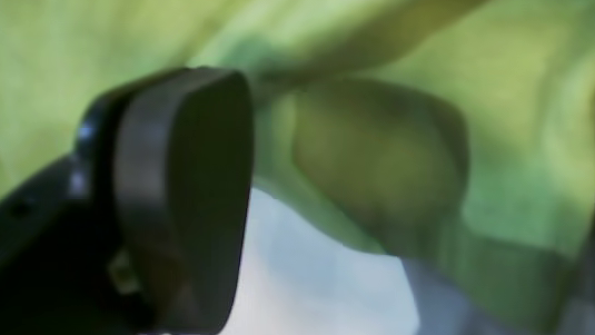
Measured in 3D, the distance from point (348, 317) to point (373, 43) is 78 mm.
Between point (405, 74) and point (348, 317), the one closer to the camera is point (405, 74).
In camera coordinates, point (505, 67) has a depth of 93 mm.
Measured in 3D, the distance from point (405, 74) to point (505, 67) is 19 mm.
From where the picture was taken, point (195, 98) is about 86 mm away.
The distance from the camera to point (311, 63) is 111 mm.
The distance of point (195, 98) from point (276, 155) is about 42 mm.
